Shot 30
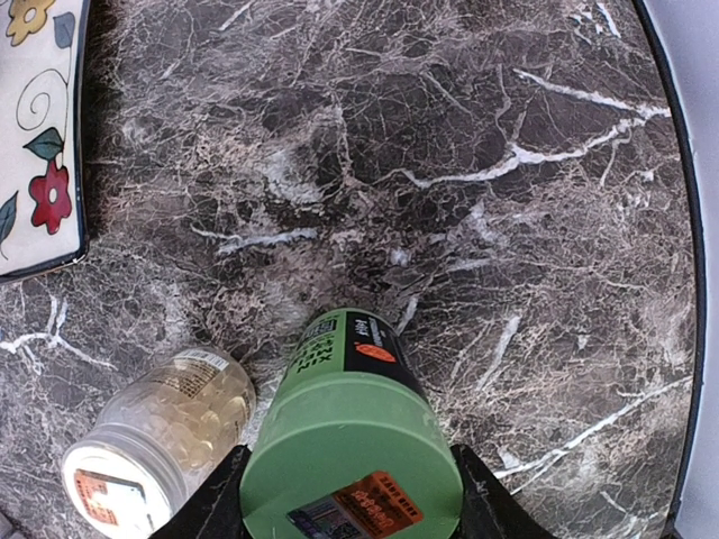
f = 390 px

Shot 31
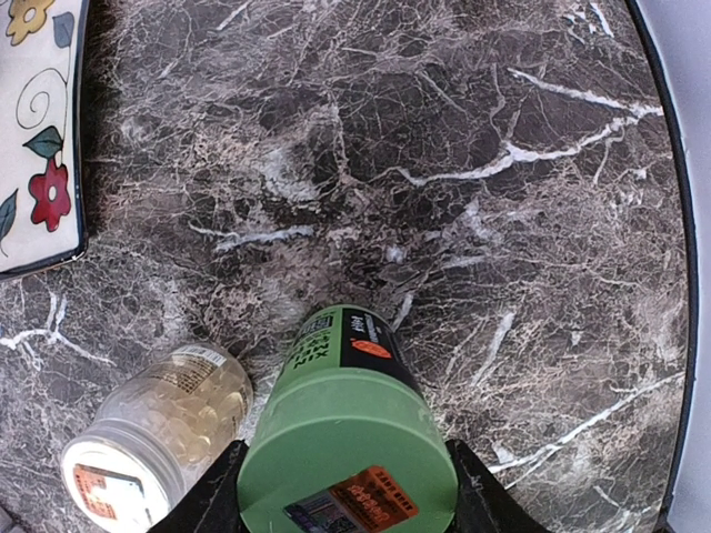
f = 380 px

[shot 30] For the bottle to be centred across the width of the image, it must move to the right.
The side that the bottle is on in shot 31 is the left.
